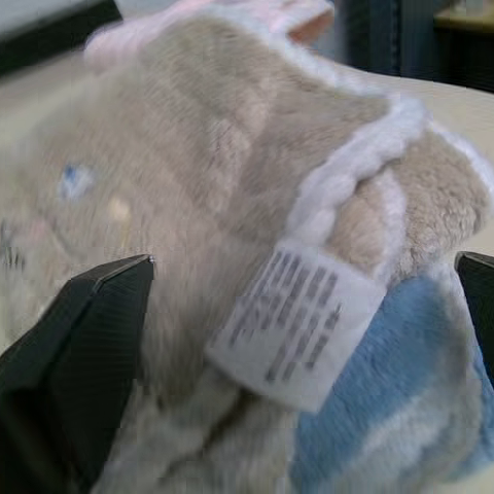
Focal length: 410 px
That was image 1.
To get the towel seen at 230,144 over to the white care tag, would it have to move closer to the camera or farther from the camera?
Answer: closer
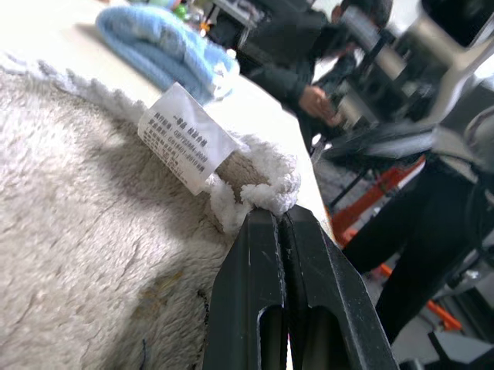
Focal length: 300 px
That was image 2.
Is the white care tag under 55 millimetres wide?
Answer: yes
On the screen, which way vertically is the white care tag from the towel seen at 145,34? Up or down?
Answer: down
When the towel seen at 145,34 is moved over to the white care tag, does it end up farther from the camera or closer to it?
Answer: closer
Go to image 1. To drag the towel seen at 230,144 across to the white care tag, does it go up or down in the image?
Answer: down
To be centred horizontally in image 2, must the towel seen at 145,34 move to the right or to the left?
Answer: right
